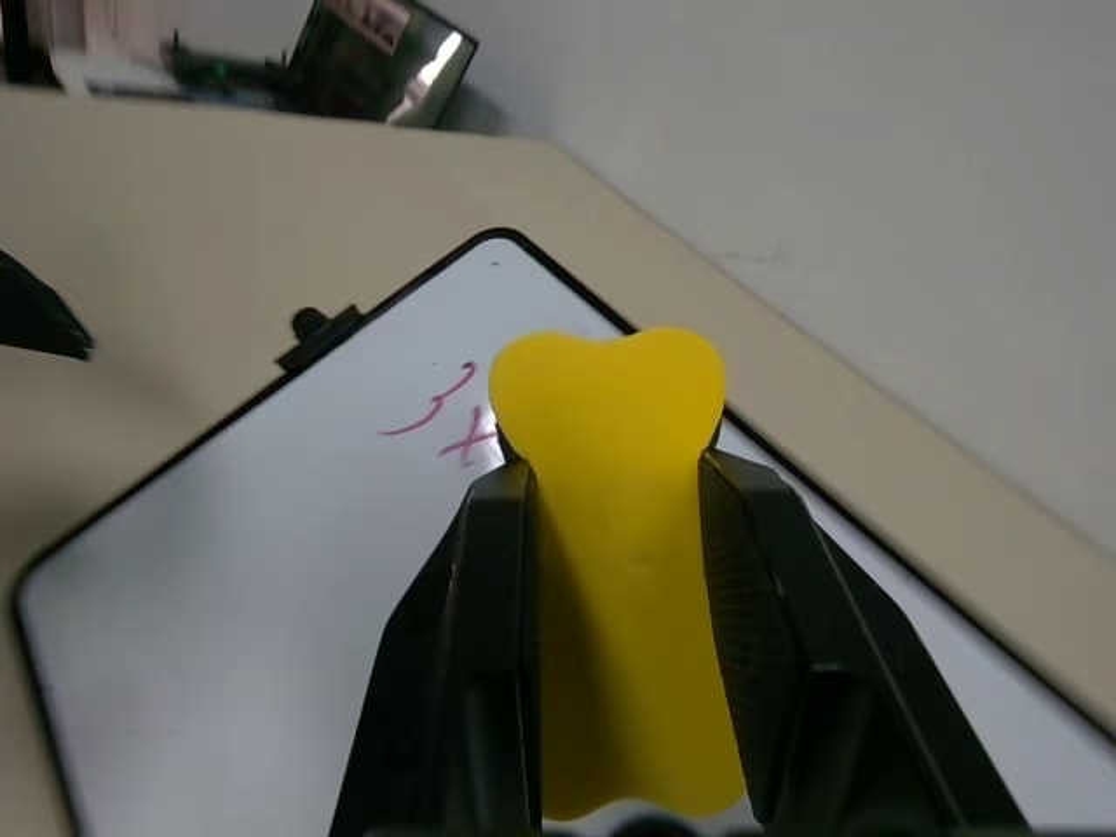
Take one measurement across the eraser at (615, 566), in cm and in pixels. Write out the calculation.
Actual size ≈ 6.4 cm
Edge pixels: (605, 341), (627, 797)
Size in the image = sqrt((627 - 605)^2 + (797 - 341)^2) = 457 px
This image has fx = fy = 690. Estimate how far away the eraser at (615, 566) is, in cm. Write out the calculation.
Distance = focal length * actual size / size in the image = 690 * 6.4 / 457 = 9.7 cm
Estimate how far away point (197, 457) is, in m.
0.215
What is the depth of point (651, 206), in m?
0.823
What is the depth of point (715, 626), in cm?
9.1
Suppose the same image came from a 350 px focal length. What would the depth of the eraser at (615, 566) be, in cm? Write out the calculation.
Distance = focal length * actual size / size in the image = 350 * 6.4 / 457 = 4.9 cm
